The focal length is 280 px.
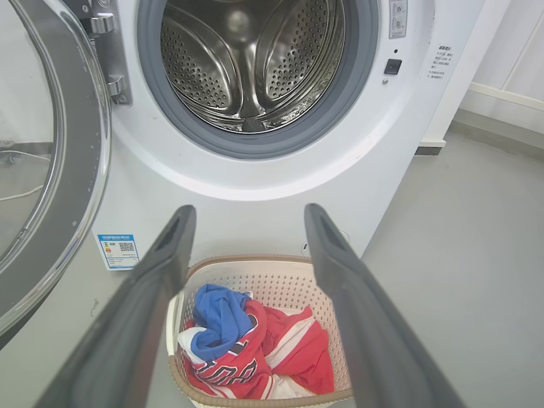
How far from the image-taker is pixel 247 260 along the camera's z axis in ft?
1.769

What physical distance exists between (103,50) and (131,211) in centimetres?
27.6

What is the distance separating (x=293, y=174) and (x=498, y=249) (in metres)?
0.759

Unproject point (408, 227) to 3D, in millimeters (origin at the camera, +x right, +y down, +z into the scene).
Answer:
(430, 74, 907)

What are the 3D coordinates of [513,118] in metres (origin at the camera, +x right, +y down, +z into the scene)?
(1.337, -0.476, 1.553)

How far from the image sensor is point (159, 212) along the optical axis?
1.701 ft

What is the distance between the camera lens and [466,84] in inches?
44.47

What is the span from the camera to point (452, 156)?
51.76 inches

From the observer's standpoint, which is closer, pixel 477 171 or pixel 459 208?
pixel 459 208

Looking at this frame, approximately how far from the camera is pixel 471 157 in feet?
4.372

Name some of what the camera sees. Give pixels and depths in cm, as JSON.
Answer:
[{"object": "laundry basket", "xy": [256, 261], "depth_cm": 54.3}, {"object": "washing machine", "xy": [256, 183], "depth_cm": 53.0}]

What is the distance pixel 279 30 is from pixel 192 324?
0.713 m

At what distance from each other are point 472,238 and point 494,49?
1156mm

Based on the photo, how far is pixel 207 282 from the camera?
518 millimetres

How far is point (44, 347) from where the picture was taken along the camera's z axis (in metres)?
0.494

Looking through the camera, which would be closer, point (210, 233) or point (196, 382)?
point (196, 382)

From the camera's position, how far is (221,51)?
70.6cm

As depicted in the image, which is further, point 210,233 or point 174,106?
point 210,233
